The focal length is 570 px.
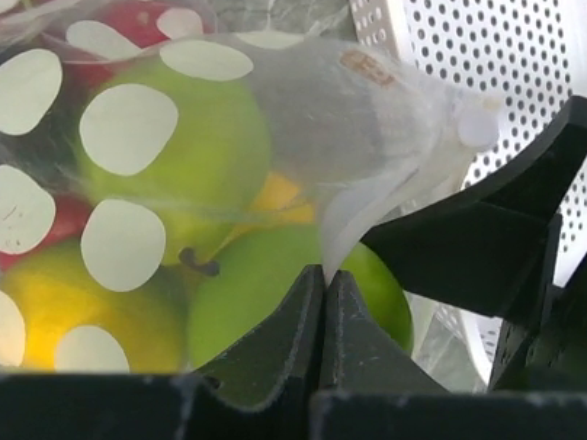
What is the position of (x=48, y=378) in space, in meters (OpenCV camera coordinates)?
(-0.015, 0.009, 0.036)

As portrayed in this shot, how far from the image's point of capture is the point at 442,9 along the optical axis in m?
0.379

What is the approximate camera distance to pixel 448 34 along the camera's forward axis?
1.252 feet

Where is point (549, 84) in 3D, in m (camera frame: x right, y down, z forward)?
(0.201, -0.106, 0.425)

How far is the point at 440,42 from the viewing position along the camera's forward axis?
0.380 metres

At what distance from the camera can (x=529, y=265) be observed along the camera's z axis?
204mm

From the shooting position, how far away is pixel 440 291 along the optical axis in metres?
0.228

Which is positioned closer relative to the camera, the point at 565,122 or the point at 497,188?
the point at 565,122

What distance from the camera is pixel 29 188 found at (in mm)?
194

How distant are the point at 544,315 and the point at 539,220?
36mm

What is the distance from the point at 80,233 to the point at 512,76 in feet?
1.125

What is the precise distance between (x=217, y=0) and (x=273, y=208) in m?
0.187

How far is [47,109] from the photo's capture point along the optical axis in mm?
202

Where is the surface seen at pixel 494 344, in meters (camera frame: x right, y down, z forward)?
(0.122, 0.076, 0.335)

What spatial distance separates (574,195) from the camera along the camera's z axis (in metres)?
0.452

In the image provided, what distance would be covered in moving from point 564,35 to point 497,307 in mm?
296

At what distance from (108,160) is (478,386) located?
1.218 feet

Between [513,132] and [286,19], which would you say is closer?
[286,19]

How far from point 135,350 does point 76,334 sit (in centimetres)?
1.9

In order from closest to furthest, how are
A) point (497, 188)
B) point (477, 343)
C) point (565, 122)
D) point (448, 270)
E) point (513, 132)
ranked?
point (565, 122) < point (497, 188) < point (448, 270) < point (477, 343) < point (513, 132)

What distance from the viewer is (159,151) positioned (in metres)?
0.189

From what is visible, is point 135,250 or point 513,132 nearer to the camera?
point 135,250

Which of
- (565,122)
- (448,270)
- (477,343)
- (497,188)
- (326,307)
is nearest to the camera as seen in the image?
(326,307)
